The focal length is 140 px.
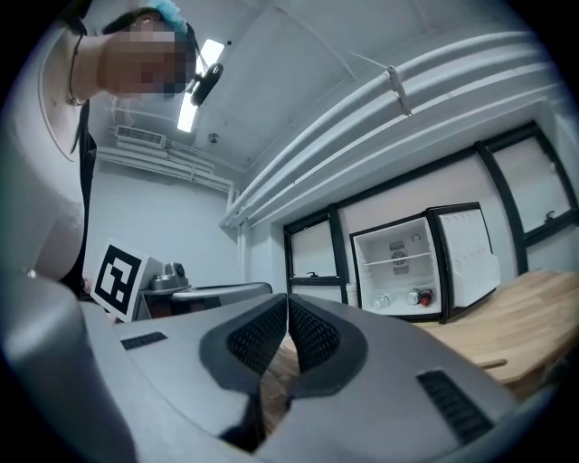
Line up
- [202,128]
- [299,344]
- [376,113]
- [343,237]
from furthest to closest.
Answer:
1. [202,128]
2. [343,237]
3. [376,113]
4. [299,344]

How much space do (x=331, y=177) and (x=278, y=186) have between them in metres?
0.60

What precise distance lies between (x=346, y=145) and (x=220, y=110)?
2.01 metres

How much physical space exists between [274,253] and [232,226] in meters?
1.15

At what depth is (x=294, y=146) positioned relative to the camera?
40.21 inches

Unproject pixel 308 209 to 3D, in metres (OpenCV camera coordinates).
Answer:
(0.221, -0.249, 1.709)

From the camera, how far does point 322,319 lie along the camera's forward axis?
0.07 metres

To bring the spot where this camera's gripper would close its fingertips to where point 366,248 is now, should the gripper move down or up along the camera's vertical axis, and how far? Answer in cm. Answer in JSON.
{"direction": "down", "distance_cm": 6.7}

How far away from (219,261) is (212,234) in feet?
1.70

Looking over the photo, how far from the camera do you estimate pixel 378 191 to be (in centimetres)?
123.4

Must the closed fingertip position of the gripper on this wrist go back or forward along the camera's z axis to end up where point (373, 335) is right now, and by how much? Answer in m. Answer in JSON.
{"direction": "back", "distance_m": 0.057}

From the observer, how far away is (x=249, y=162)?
107.31 inches

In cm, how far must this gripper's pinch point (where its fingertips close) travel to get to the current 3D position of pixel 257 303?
2.5

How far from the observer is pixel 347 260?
140.3 cm

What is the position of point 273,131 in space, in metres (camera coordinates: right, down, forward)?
(-0.297, -1.710, 2.089)

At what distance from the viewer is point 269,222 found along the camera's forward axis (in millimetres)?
2147

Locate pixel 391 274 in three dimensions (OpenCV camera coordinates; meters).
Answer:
(0.601, 0.273, 0.686)

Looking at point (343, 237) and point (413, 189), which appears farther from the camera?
point (343, 237)

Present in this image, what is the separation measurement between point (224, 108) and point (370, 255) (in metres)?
2.64

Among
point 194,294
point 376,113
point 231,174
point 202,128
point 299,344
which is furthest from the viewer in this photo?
point 231,174

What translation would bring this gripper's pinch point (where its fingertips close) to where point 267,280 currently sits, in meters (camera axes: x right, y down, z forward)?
(-0.334, 0.708, 1.805)

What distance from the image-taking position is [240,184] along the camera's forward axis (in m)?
2.77

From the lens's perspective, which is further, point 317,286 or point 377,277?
point 317,286

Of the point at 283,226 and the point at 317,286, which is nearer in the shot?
the point at 317,286

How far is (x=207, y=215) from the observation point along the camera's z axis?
233.6 centimetres

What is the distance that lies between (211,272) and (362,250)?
7.593 ft

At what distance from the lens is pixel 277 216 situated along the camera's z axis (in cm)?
200.5
